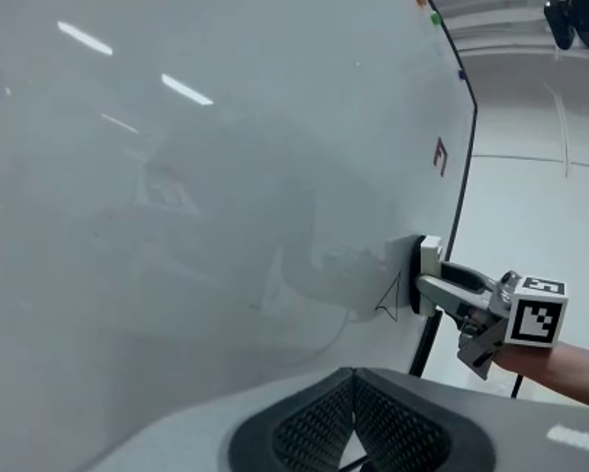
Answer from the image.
Operator: Along the viewing direction, how far away is the spot at pixel 244,234?
Robot: about 0.161 metres
Operator: Camera-to-spot at pixel 404,365 range?
Robot: about 0.308 metres
Operator: Estimate the distance from the camera to the eraser located at 428,267.
Robot: about 0.253 metres
